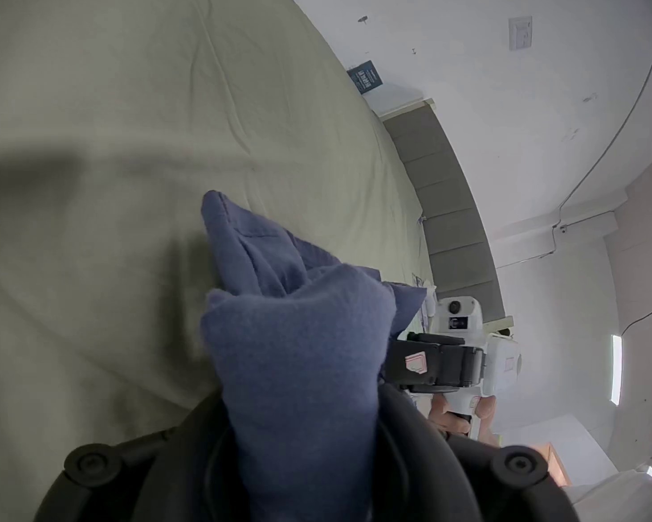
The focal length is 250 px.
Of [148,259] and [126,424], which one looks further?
[148,259]

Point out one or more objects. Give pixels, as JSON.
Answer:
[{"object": "fabric", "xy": [297, 354]}]

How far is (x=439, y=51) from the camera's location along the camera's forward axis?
87.2 cm

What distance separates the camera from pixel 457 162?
104.5 centimetres

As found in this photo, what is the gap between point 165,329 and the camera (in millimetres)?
90

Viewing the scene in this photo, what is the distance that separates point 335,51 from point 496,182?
2135mm

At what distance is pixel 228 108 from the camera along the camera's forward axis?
15.4cm

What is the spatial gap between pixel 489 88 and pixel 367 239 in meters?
1.527

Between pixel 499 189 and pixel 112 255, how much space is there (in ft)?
10.027

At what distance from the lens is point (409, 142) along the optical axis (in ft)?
3.789

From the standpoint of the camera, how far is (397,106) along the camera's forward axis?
1.243m

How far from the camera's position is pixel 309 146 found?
271mm

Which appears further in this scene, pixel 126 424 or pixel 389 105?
pixel 389 105

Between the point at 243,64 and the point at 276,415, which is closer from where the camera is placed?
the point at 276,415

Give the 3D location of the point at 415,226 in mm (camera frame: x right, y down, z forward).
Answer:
(342, -129, 927)

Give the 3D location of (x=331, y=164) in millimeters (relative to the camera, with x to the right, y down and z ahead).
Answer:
(8, -126, 318)

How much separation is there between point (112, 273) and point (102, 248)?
0.010 metres

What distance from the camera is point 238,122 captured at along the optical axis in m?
0.161
